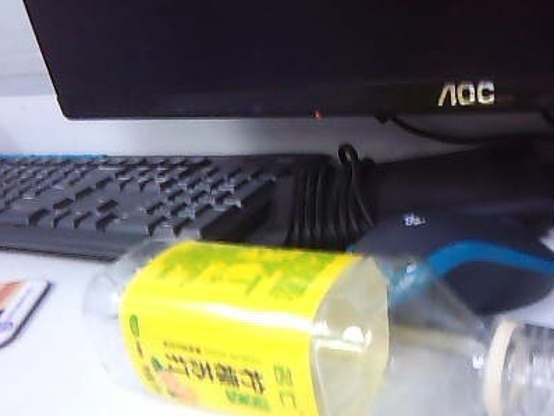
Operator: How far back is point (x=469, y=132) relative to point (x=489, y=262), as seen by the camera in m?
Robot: 0.11 m
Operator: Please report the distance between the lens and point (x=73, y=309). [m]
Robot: 0.36 m
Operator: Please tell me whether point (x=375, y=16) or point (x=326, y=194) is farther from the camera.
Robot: Point (x=326, y=194)
